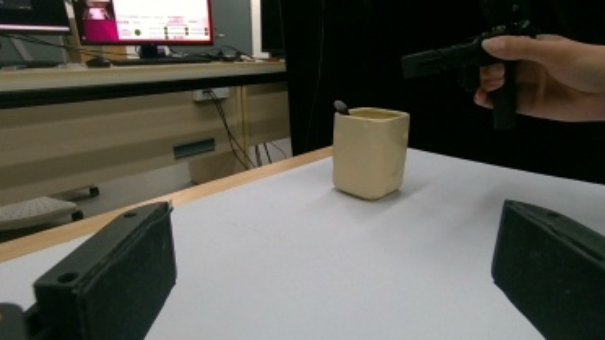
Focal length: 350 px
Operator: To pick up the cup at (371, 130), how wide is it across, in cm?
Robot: 9.6 cm
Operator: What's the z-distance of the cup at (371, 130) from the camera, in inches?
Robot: 17.1 in
